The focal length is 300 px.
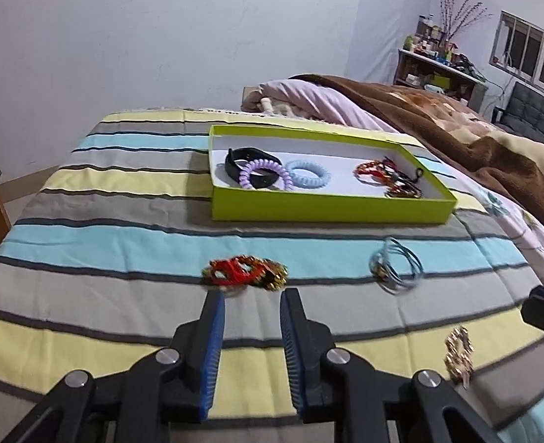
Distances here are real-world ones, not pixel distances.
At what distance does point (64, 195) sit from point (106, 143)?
0.423 ft

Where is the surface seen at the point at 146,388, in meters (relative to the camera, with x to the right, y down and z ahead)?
(-0.029, 0.040, 0.060)

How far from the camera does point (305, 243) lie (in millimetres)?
261

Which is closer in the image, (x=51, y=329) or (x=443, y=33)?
(x=51, y=329)

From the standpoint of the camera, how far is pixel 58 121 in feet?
3.153

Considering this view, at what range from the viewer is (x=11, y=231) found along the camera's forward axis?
201 millimetres

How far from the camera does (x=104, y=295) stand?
0.597 ft

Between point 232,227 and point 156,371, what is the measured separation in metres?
0.198

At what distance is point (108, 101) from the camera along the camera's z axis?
1062 mm

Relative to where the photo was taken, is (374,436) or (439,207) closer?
(374,436)

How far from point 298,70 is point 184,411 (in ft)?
5.888

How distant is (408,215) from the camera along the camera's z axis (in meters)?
0.303

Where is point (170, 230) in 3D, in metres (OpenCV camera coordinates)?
(-0.085, 0.007, 0.245)

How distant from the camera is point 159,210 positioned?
10.30 inches

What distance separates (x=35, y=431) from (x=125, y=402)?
25 mm

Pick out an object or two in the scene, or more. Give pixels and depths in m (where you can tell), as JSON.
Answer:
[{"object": "red-and-gold knotted bracelet", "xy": [244, 273]}, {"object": "lime-green cardboard tray", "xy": [330, 212], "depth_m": 0.279}]

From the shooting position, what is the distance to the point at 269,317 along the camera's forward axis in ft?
0.646

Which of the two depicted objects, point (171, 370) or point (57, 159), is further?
point (57, 159)
